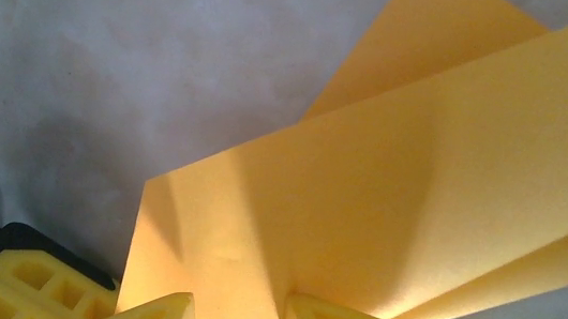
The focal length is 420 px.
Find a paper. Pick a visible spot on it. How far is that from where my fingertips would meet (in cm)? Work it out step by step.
Where the fingertips would meet: pixel (240, 314), depth ≈ 9.3 cm
Paper: pixel (372, 207), depth ≈ 8.4 cm
Forward = object depth - fingertip depth = 8.4 - 9.3 = -0.9 cm
Right of the fingertips ≈ 2.6 cm
Down from the fingertips ≈ -2.5 cm
Distance = √(forward² + right² + down²) = √((-0.9)² + 2.6² + (-2.5)²) = 3.7 cm
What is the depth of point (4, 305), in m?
0.11
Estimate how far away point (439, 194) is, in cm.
7.9
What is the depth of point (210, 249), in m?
0.10
